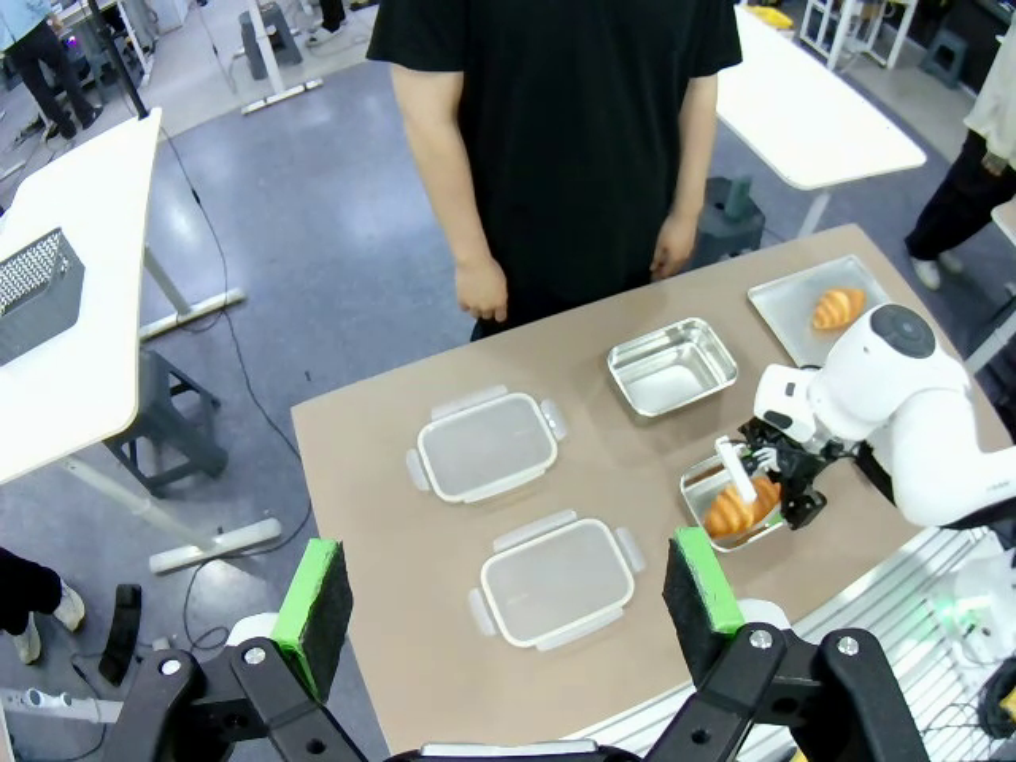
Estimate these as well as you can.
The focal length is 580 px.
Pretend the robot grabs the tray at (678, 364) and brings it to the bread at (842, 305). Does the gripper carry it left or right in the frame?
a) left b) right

b) right

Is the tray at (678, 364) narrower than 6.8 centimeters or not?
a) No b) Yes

a) No

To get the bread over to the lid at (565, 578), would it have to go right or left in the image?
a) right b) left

b) left

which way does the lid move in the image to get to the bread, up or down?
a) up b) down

a) up

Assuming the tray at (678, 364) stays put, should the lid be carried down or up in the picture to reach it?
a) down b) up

b) up

